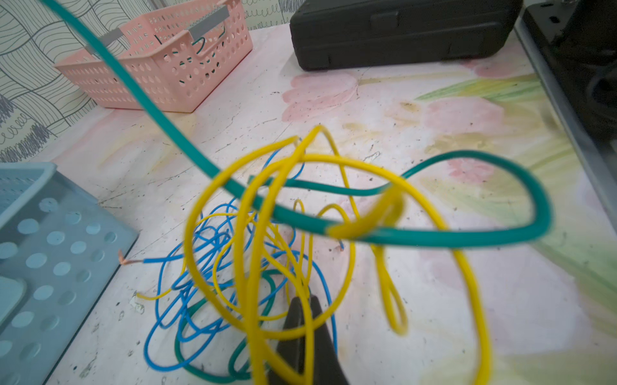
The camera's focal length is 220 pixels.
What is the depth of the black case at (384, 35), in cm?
23.0
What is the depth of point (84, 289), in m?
0.16
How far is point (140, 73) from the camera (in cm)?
28.9
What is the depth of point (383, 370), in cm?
10.9
